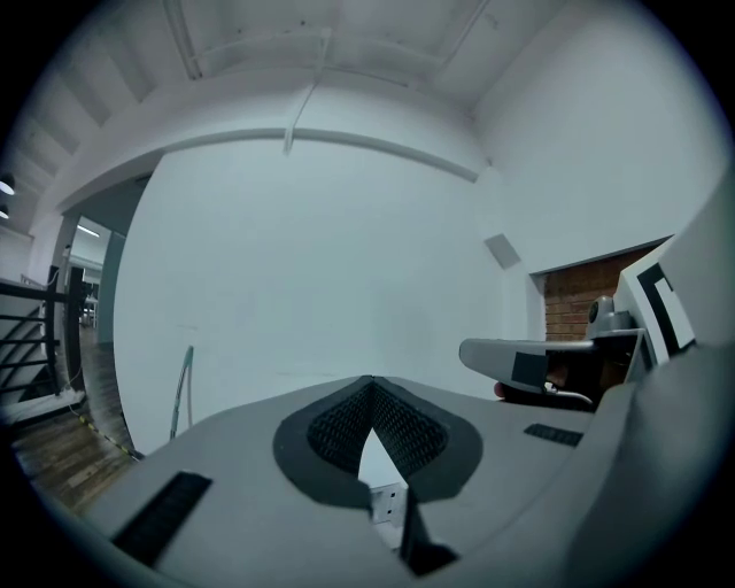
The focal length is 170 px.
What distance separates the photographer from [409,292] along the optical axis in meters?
0.77

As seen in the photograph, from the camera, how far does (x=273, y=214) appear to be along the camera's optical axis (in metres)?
0.67

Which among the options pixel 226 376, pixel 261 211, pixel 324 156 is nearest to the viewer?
pixel 226 376

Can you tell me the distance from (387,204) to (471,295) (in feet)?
2.13

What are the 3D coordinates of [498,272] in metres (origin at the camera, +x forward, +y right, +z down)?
(0.940, 0.812, -0.123)

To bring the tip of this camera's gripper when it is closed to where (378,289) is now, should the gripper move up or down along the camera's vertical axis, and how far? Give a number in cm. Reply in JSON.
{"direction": "up", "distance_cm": 6.3}

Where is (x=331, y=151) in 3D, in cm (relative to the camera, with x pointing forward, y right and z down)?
(76.9, -20.6, -76.1)

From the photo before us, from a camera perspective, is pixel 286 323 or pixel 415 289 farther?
pixel 415 289

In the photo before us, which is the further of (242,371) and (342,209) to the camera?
(342,209)

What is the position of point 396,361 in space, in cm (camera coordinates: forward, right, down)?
(72.3, 11.8, 30.2)

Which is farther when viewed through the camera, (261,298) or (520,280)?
(520,280)

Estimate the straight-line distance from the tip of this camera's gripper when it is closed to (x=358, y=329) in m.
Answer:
0.60

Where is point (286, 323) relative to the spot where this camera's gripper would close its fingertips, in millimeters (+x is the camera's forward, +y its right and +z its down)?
(533, -337, 70)

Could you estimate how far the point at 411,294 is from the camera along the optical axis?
0.78m

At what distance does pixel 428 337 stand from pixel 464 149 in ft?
4.34

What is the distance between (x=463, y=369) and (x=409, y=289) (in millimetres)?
518

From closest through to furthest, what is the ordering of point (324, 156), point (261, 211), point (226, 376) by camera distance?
point (226, 376) < point (261, 211) < point (324, 156)

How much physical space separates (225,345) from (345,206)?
797 millimetres

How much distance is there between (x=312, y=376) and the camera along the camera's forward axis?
63.9 cm

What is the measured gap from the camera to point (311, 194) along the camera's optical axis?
72.1 cm

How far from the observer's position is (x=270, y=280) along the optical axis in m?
0.65

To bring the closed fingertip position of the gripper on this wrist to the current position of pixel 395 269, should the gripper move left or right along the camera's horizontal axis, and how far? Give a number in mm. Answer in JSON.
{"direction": "right", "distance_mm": 109}

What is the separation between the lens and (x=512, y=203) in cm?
85.9

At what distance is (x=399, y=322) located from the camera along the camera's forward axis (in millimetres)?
746

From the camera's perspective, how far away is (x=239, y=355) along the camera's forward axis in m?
0.58

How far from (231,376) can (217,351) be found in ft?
0.38

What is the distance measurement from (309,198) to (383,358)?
792mm
